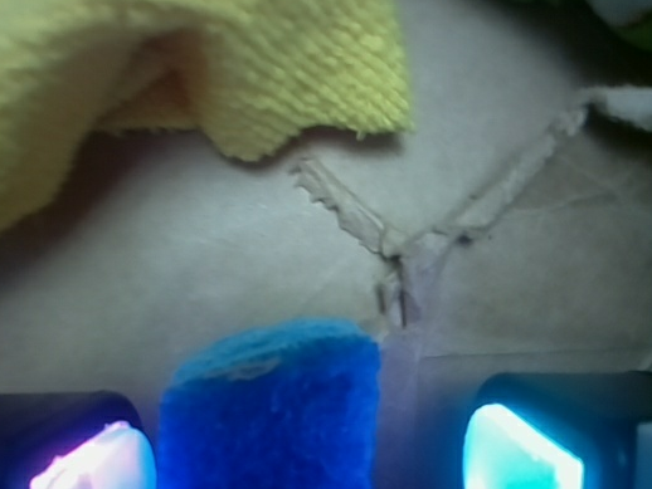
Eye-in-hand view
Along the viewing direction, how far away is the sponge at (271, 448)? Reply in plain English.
Somewhere near 4.5 cm.

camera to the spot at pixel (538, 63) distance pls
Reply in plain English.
Somewhere near 8.4 cm.

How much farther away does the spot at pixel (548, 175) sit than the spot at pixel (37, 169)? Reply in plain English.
Around 2.2 cm, I think.

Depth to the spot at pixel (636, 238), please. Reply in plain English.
It's about 7.9 cm away.

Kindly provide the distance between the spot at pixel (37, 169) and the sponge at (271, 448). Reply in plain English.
approx 4.7 cm

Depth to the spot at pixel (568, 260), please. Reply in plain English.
Roughly 7.8 cm.

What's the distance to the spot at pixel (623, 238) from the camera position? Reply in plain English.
The spot at pixel (623, 238) sits about 7.9 cm away.

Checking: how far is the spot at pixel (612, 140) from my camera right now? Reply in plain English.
Around 7.4 cm.

